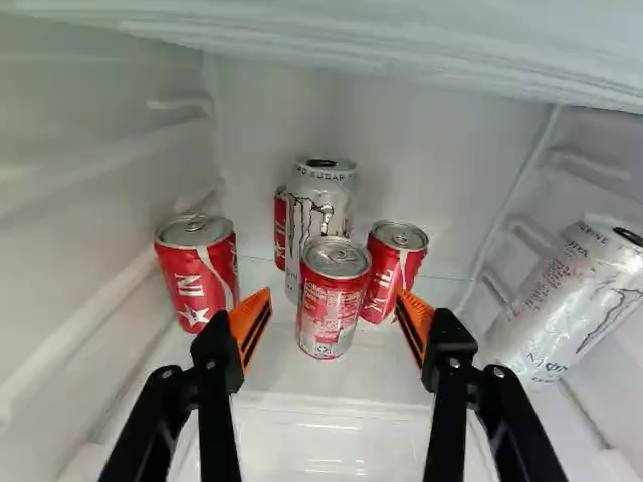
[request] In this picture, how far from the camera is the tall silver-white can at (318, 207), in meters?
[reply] About 0.203 meters from the camera.
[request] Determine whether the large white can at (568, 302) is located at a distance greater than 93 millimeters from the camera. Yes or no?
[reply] Yes
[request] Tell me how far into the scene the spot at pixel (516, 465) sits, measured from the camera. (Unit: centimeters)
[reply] That's 8.3 centimeters.
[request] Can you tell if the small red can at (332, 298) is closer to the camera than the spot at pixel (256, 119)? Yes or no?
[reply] Yes
